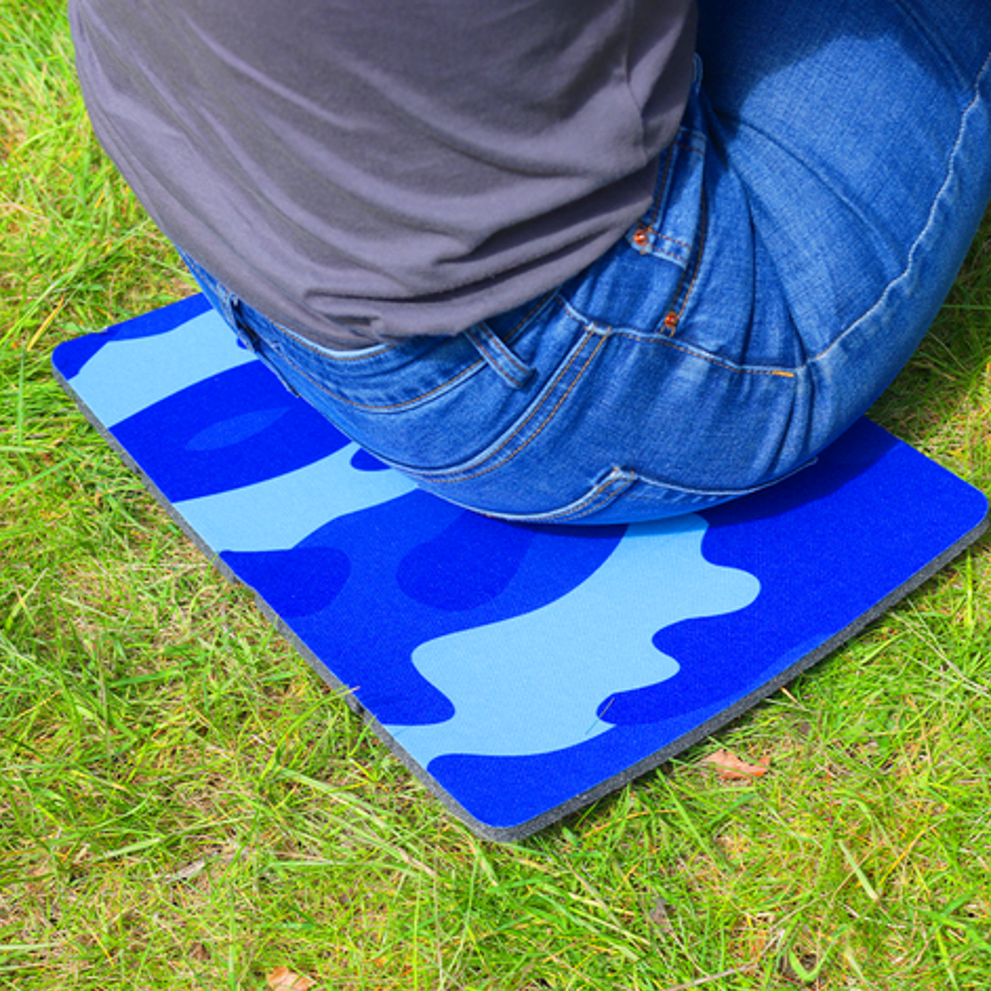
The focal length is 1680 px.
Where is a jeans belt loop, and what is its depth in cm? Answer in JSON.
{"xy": [499, 356], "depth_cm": 84.7}
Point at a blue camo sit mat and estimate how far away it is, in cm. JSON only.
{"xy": [497, 594], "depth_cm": 104.4}
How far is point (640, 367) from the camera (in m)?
0.878
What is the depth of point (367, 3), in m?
0.697
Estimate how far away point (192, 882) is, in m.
0.959
